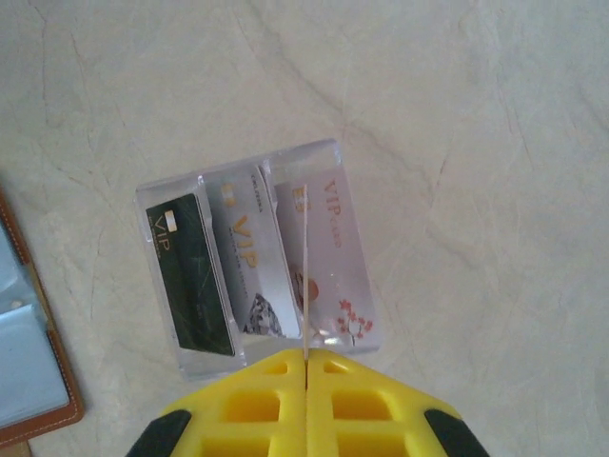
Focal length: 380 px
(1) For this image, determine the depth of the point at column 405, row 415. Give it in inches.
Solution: I'd say 2.4 inches.
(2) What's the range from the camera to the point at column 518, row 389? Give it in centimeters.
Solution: Somewhere near 25.2 centimeters.
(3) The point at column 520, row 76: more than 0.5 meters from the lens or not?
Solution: no
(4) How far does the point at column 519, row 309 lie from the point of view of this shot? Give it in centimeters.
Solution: 24.9 centimeters or so.
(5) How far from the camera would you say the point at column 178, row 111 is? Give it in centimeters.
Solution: It's roughly 22.8 centimeters from the lens.
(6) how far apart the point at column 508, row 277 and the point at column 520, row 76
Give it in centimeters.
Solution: About 13.2 centimeters, straight-line.
